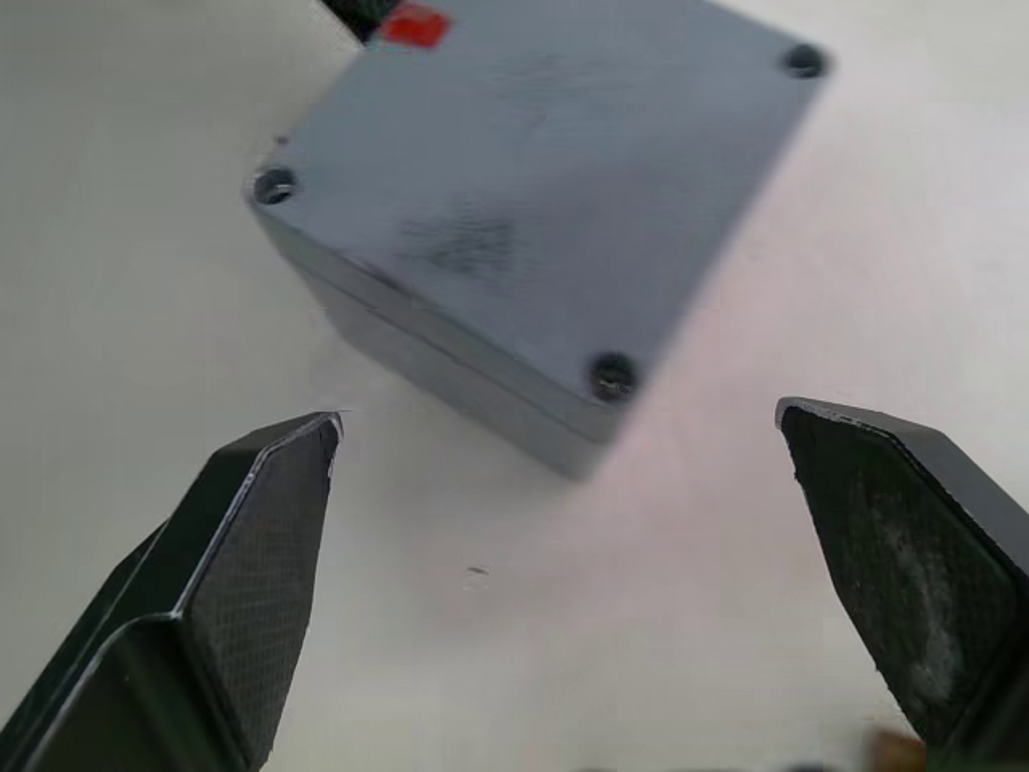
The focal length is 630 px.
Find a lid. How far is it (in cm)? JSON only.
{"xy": [531, 195], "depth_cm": 10.6}
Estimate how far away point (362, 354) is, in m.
0.15
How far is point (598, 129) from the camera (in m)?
0.11
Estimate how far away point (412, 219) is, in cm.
10.4
